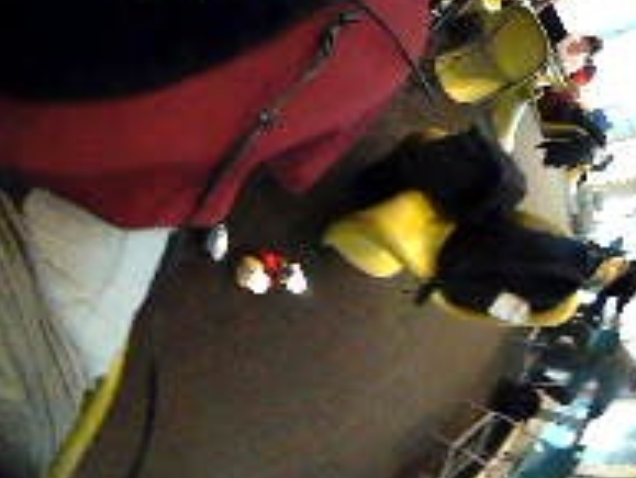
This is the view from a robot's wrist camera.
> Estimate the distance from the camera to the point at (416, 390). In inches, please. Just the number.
54.7
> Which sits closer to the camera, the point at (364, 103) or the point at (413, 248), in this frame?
point at (364, 103)
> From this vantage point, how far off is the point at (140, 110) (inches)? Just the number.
5.8
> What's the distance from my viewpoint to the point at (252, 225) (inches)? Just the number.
38.8
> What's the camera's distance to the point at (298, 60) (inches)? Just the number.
7.8
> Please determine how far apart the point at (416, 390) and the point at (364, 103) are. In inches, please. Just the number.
67.0
